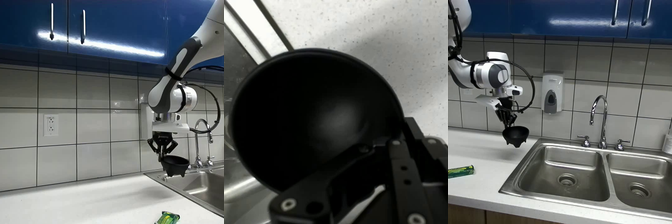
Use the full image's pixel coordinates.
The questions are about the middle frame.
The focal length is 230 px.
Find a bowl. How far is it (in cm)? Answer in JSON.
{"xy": [304, 114], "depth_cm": 19.7}
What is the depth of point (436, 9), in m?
0.27
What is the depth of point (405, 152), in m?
0.11
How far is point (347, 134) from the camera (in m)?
0.21
